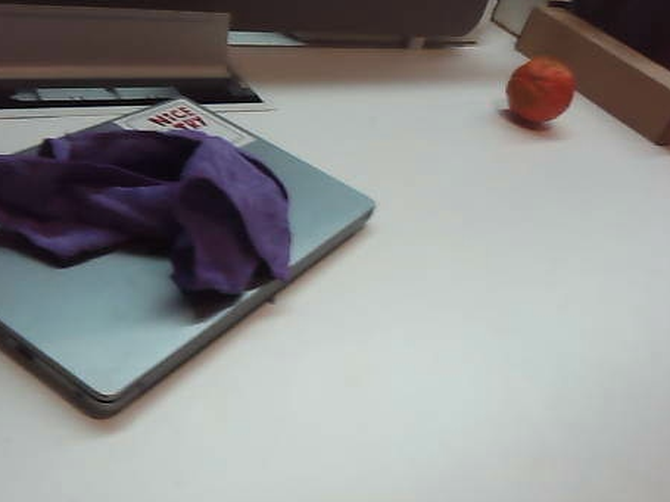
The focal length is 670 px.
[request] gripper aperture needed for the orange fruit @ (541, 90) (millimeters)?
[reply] To grasp the orange fruit @ (541, 90), the gripper must open about 74 millimeters.
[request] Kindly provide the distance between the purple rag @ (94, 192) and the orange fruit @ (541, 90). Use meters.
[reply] Measured point to point, the purple rag @ (94, 192) and the orange fruit @ (541, 90) are 0.59 meters apart.
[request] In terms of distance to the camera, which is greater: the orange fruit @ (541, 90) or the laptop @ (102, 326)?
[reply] Of the orange fruit @ (541, 90) and the laptop @ (102, 326), the more remote from the camera is the orange fruit.
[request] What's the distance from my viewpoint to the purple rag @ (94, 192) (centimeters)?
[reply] Looking through the camera, the purple rag @ (94, 192) is about 45 centimeters away.
